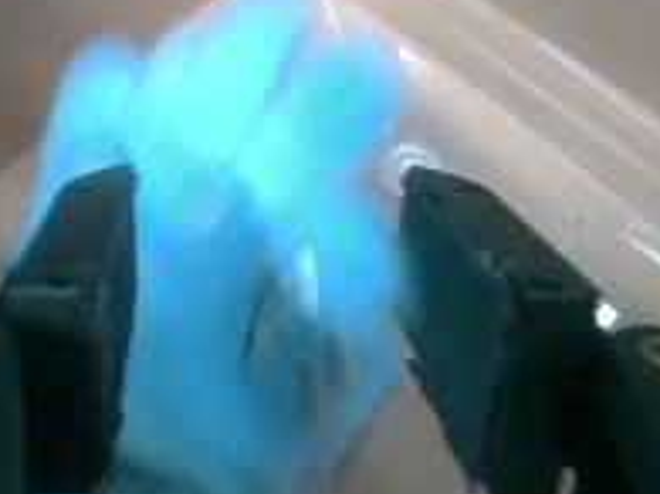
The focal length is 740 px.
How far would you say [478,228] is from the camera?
0.089m

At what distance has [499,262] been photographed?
0.267 ft

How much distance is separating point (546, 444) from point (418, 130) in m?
0.132

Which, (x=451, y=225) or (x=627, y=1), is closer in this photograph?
(x=451, y=225)

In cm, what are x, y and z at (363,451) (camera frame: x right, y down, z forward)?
(0.7, 4.7, 17.8)

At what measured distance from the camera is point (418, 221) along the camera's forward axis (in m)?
0.101

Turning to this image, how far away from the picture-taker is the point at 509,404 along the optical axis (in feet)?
0.262

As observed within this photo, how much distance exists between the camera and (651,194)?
0.191 metres

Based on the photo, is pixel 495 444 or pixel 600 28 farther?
pixel 600 28

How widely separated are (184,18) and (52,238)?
0.531 ft

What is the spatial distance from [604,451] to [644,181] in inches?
5.34

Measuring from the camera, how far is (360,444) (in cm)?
17.8

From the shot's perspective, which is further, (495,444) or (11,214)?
(11,214)

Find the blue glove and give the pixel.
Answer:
(242, 211)

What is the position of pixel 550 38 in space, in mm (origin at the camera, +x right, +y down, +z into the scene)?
(57, -55, 204)

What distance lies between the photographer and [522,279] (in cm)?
7.8

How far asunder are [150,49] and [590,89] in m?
0.125

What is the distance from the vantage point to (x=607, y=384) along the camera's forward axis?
0.074 m
